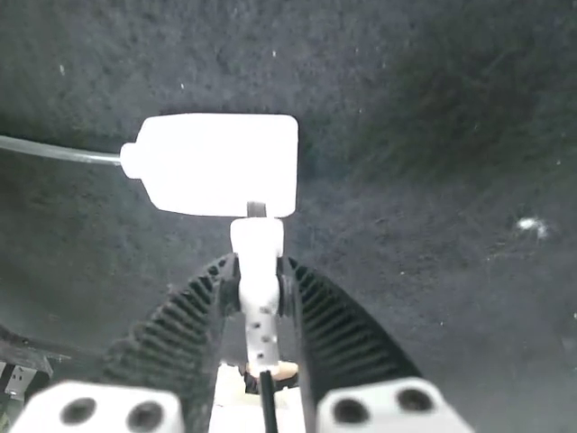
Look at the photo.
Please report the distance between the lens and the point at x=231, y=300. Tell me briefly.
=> I'd estimate 12 centimeters.
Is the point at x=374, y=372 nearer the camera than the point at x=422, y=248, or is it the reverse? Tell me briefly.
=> The point at x=374, y=372 is closest.
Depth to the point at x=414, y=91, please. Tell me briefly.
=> Depth: 12 centimeters.
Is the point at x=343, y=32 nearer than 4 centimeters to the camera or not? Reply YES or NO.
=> NO
